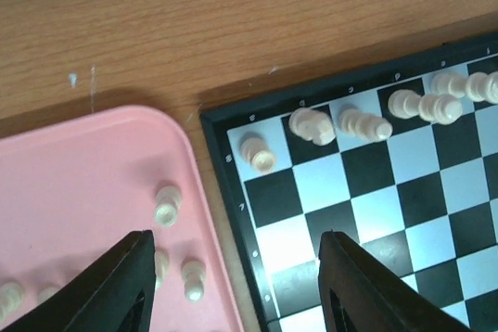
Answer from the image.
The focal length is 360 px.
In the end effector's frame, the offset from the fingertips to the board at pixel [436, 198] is 13.1 cm to the right, 7.4 cm down and 12.3 cm forward.
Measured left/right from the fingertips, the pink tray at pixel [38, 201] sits 12.1 cm to the left.
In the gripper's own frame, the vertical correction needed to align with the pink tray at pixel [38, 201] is 6.4 cm down.
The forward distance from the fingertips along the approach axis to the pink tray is 10.6 cm.
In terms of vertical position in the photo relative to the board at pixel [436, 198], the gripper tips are further down.
